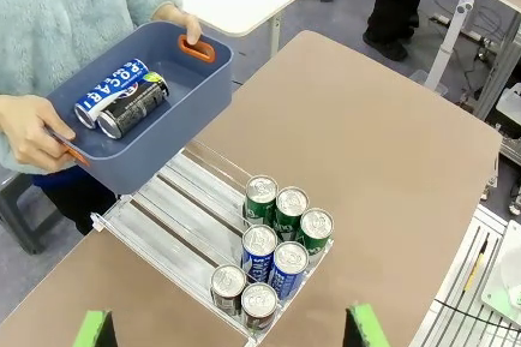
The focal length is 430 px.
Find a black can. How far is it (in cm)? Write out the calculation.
Location: (139, 100)
Edge pixels: (103, 131), (163, 80)
Size in pixels = sqrt((163 - 103)^2 + (131 - 80)^2) = 79 px
Physical size ≈ 12.5 cm
Depth = focal length * physical size / size in pixels = 430 * 12.5 / 79 = 68.0 cm
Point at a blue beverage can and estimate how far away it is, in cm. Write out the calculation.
Location: (259, 240)
Edge pixels: (243, 252), (273, 254)
Size in pixels = sqrt((273 - 243)^2 + (254 - 252)^2) = 30 px
Physical size ≈ 4.4 cm
Depth = focal length * physical size / size in pixels = 430 * 4.4 / 30 = 63.1 cm
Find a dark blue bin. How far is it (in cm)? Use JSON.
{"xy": [124, 165], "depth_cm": 56.5}
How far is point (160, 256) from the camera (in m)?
0.77
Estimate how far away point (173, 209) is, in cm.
81.8
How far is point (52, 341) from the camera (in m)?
0.68
